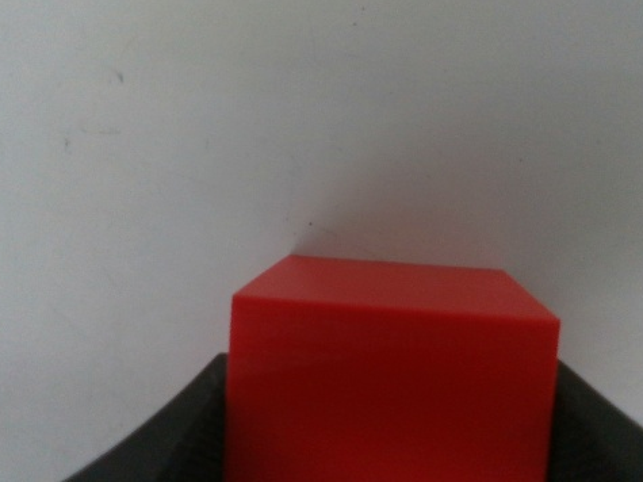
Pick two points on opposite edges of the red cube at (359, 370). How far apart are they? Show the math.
Real size ~ 5.1 cm
Edge pixels: (228, 368), (555, 374)
Apparent size = sqrt((555 - 228)**2 + (374 - 368)**2) = 327 px
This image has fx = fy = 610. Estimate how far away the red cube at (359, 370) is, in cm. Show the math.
Distance = focal length * real size / apparent size = 610 * 5.1 / 327 = 9.5 cm
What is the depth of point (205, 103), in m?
0.134
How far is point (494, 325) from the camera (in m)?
0.093
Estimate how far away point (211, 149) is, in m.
0.135
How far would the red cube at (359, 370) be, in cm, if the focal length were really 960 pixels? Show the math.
Distance = focal length * real size / apparent size = 960 * 5.1 / 327 = 15.0 cm
